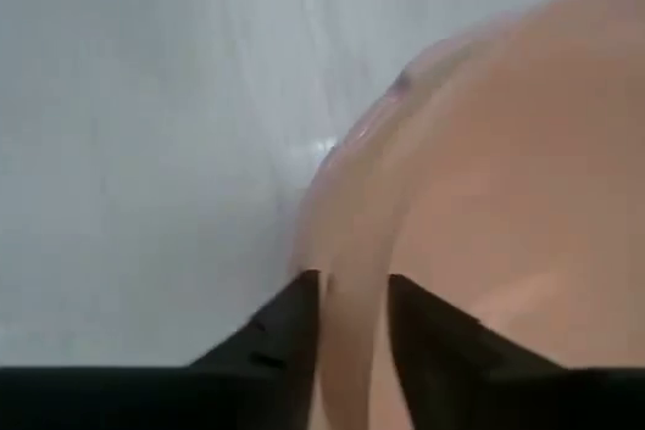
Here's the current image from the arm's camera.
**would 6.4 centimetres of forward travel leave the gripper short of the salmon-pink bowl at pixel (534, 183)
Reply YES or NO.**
NO

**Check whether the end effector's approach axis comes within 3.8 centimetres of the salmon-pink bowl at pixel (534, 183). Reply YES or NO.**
NO

